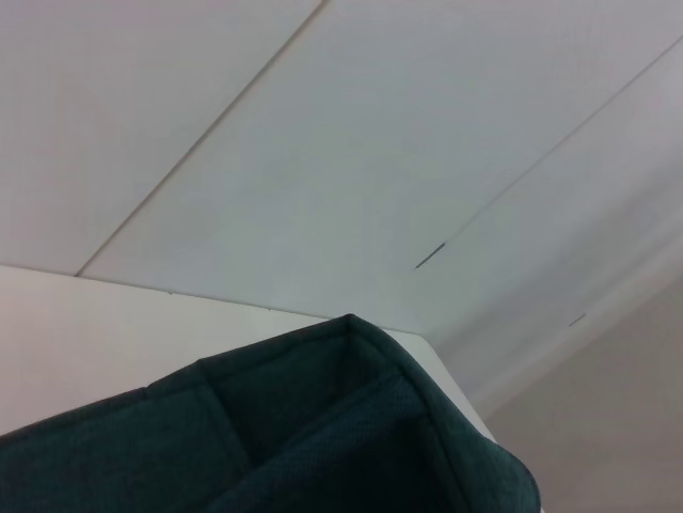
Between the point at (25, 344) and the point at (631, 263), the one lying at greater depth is the point at (631, 263).
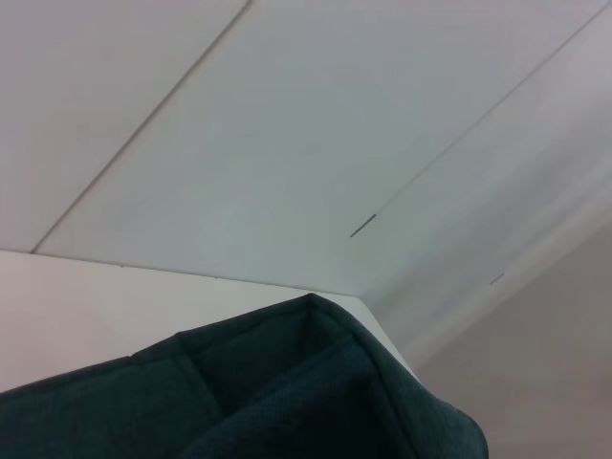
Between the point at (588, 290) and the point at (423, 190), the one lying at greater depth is the point at (588, 290).
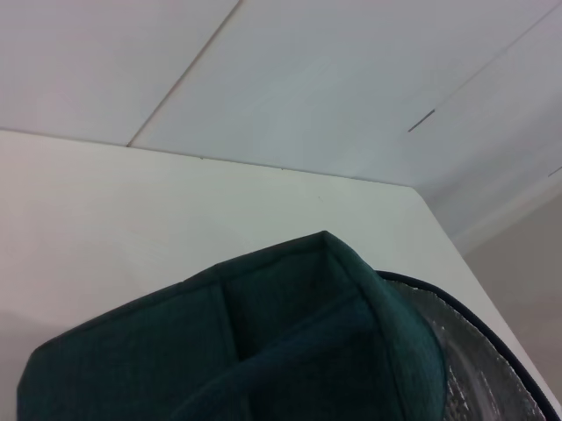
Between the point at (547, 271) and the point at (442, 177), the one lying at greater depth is the point at (547, 271).
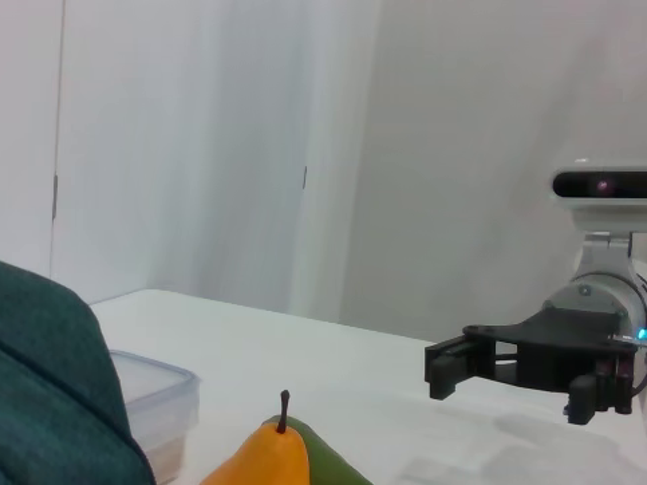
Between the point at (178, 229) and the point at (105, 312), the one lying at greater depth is the point at (178, 229).
